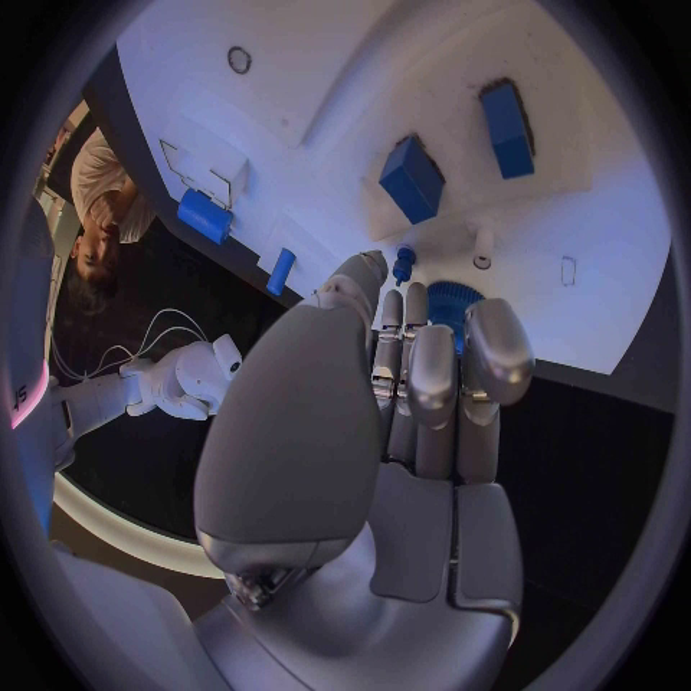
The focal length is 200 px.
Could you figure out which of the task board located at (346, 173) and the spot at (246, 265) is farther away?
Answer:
the spot at (246, 265)
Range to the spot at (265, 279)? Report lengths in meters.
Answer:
0.432 meters
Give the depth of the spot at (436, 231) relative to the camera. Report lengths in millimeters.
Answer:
97 millimeters
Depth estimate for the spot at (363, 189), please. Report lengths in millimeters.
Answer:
88 millimeters
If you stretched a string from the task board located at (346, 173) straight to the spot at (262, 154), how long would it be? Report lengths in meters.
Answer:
0.064 meters
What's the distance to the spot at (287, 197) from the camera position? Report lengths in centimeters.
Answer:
13.0 centimeters
